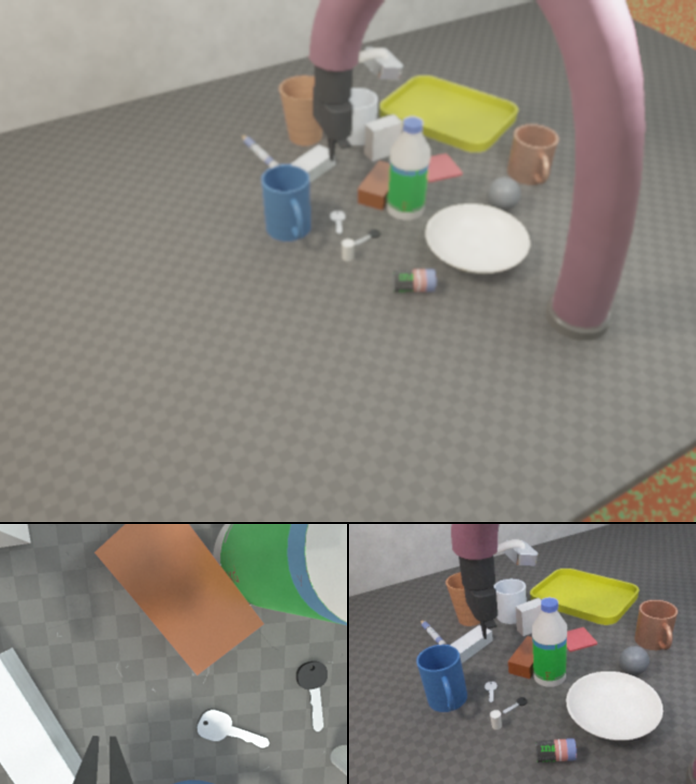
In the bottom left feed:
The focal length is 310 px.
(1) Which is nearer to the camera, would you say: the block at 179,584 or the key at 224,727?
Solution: block
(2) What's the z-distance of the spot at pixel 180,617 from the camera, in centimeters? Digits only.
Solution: 19
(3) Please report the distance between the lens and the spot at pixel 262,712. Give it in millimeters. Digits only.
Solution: 245
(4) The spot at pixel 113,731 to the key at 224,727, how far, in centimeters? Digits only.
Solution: 8
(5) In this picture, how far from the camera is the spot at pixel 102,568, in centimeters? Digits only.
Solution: 20
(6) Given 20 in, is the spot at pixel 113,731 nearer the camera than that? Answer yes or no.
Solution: yes
